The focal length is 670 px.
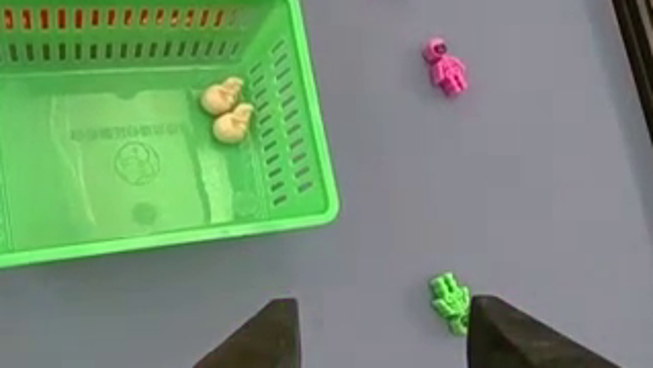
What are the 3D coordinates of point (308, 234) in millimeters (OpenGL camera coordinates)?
(-10, -27, -349)

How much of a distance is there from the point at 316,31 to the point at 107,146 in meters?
0.138

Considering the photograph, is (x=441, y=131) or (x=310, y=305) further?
(x=441, y=131)

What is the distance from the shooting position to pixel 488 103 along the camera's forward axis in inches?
16.49

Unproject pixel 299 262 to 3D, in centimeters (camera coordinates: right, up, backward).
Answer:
(-1.4, -4.1, -34.2)

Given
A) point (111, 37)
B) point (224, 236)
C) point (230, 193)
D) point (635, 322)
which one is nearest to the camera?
point (224, 236)

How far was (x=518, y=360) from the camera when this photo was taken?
8.3 centimetres

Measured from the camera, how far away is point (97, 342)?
0.970ft

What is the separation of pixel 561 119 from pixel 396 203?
141mm

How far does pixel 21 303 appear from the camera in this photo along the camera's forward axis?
0.288 metres

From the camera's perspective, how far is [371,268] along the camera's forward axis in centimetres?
35.6

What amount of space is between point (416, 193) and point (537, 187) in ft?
0.283

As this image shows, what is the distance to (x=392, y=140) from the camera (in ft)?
1.263

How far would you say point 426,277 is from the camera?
0.368 m

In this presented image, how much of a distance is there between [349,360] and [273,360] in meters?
0.268

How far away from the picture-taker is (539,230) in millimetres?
405

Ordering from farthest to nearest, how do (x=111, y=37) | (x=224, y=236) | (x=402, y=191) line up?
1. (x=402, y=191)
2. (x=111, y=37)
3. (x=224, y=236)

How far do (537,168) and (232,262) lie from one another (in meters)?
0.205

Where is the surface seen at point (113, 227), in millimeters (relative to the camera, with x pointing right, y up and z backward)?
(-100, -21, -311)

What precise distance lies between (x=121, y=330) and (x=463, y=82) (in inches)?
9.44

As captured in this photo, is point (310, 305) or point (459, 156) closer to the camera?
point (310, 305)

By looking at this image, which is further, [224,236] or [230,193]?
[230,193]

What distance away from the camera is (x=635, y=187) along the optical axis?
44.5 cm
